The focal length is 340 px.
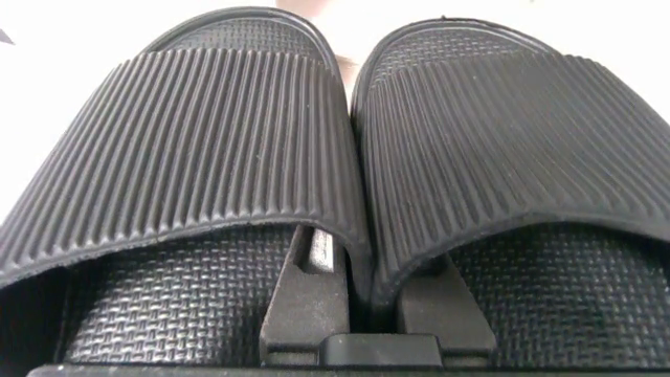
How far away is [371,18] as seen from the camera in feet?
1.239

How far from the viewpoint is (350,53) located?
1.159 ft

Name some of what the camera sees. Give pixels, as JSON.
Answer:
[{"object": "black slippers", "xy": [241, 126]}]

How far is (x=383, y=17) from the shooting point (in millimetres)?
380
